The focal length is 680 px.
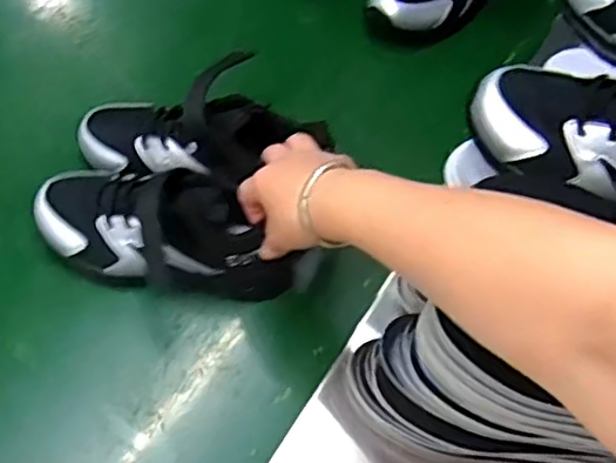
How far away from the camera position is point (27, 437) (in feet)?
1.580

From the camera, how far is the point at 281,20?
0.754m

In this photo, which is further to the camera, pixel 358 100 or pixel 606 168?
pixel 358 100

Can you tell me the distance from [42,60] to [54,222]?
0.214 metres

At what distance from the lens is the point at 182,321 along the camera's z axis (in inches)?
22.09

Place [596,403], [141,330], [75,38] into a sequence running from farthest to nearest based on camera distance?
[75,38] > [141,330] > [596,403]

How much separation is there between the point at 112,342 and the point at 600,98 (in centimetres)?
38.8

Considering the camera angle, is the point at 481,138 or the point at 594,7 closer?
the point at 481,138

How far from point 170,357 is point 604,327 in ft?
1.150

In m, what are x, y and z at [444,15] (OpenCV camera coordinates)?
(0.124, -0.204, 0.716)

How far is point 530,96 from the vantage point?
0.508 metres

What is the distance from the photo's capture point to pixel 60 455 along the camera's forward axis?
0.483 metres

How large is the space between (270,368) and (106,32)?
1.254 ft

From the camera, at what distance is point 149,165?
0.562 m

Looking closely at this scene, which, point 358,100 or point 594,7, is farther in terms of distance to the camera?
point 358,100

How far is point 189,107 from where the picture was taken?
53.9cm

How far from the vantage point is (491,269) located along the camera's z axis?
0.316 metres

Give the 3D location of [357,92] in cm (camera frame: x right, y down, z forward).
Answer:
(4.7, -14.5, 76.6)

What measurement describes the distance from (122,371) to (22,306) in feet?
0.322

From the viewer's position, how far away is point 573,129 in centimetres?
49.4

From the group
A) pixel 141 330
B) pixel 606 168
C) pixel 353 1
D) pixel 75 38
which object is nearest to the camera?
pixel 606 168

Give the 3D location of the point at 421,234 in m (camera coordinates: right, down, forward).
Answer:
(0.053, 0.003, 0.352)

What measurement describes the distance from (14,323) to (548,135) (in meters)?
0.414
